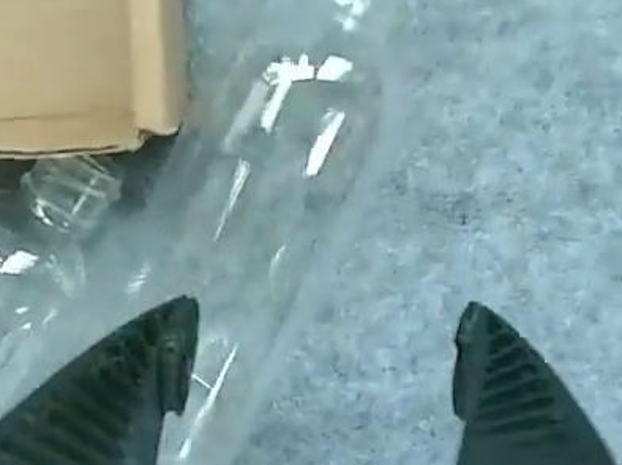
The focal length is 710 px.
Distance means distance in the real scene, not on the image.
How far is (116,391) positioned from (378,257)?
0.085 meters

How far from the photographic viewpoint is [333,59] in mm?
162

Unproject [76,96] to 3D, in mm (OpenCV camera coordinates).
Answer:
(-55, -32, 161)

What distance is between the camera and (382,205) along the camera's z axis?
170mm

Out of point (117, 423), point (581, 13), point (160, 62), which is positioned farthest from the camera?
point (581, 13)

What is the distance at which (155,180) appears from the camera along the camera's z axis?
16.7cm

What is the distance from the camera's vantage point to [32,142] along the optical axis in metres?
0.128

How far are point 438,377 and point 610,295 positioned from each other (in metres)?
0.045

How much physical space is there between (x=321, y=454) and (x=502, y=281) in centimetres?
6.3

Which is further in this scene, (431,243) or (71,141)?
(431,243)

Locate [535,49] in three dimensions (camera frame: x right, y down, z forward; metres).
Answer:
(0.050, -0.041, 0.162)

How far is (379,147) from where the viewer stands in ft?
0.547

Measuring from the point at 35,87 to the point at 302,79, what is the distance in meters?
0.062

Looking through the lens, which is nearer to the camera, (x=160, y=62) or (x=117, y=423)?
(x=117, y=423)

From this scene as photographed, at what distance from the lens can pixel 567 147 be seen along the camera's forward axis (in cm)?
16.8

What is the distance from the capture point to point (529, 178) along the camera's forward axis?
0.169 meters

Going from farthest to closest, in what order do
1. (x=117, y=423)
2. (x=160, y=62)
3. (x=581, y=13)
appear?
1. (x=581, y=13)
2. (x=160, y=62)
3. (x=117, y=423)

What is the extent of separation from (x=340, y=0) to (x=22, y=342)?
11.4 cm

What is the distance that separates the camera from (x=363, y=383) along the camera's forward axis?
0.181 meters

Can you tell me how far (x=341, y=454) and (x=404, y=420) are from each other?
0.72 inches

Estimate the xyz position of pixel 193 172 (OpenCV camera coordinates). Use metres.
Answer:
(-0.028, -0.014, 0.167)

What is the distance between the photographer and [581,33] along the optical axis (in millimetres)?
162

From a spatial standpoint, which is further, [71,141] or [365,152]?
[365,152]
